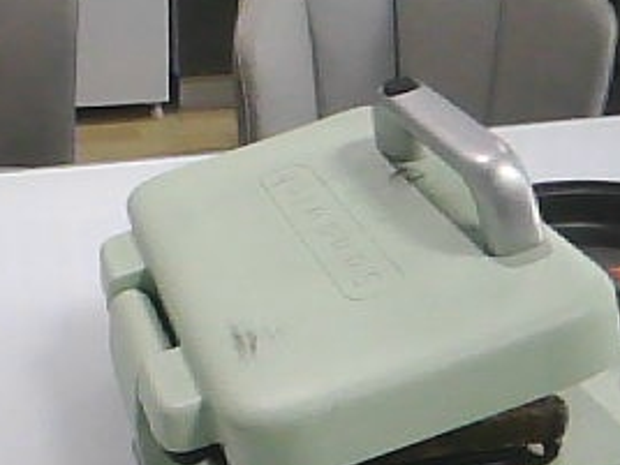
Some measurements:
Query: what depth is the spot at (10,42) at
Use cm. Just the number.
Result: 170
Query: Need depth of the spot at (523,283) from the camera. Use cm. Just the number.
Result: 46
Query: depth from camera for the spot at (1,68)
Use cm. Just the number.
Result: 171
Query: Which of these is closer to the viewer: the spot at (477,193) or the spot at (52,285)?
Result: spot at (477,193)
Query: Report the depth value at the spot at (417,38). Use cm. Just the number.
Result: 150
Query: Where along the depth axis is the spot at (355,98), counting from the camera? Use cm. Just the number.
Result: 149
